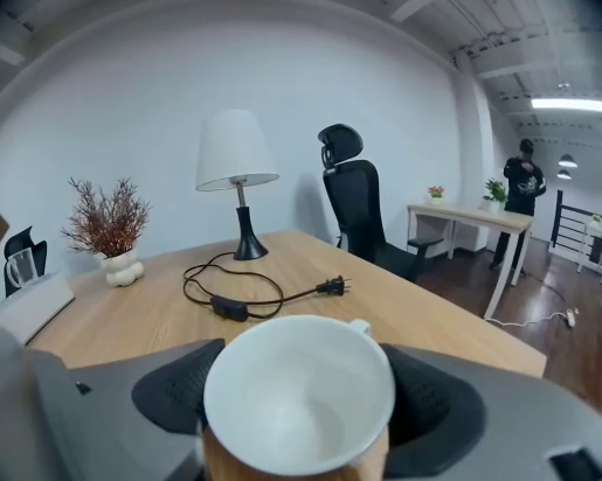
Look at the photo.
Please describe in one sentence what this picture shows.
A gripper holds a white cup above a wooden table with a lamp and a vase of dried stems, while a black office chair, another table and a person in dark clothing are visible in the background.

In this picture, how far from the camera is the cup @ (296, 388)?
7.2 cm

Less than 340 cm from the camera: is that where pixel (405, 232) is?
yes

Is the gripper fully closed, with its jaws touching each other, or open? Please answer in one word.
Open

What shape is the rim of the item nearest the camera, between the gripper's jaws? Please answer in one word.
Round

